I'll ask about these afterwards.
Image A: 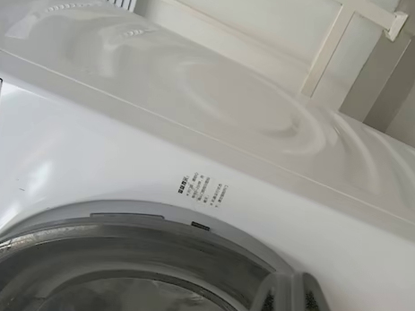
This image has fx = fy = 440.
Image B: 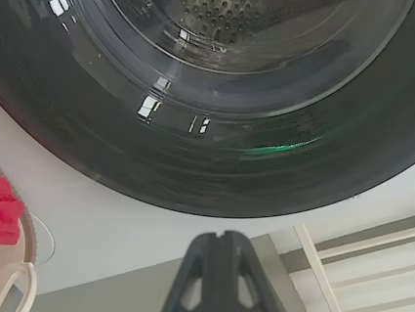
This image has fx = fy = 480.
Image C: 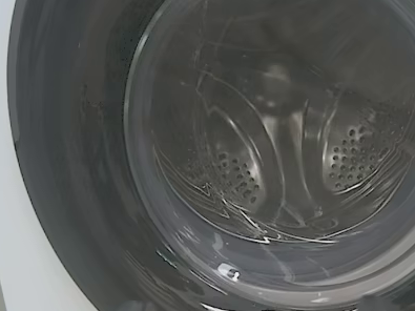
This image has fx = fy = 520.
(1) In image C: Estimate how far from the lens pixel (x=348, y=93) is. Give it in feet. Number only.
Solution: 1.6
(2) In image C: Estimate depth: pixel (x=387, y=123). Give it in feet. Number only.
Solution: 1.6
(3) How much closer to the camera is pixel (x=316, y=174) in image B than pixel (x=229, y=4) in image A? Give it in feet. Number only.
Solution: 2.9
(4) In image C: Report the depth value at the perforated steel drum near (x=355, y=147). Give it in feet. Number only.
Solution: 1.6
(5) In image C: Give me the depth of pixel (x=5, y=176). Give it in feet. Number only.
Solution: 1.7
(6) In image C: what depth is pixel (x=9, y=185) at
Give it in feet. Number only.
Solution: 1.7
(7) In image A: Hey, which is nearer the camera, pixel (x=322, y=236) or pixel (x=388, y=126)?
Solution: pixel (x=322, y=236)
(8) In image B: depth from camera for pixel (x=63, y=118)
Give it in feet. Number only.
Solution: 1.5
